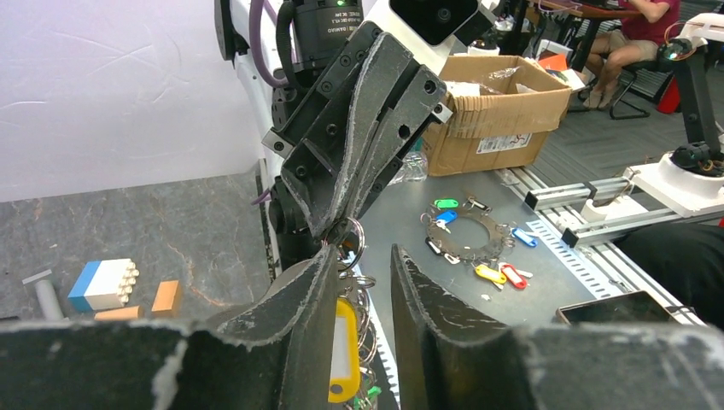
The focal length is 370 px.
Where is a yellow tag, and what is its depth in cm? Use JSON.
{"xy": [488, 273], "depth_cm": 57.9}
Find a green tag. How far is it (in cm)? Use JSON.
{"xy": [443, 204], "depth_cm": 71.6}
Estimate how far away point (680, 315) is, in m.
0.540
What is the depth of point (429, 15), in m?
0.216
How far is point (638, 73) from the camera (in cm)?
331.9
